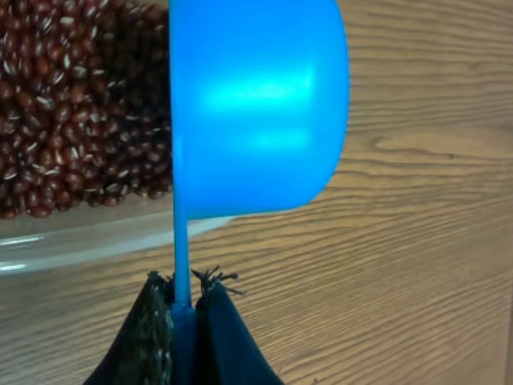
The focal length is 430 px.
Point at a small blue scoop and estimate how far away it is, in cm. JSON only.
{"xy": [259, 65], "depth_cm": 10.0}
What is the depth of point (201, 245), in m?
0.272
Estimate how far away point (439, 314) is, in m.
0.419
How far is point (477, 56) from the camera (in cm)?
40.8
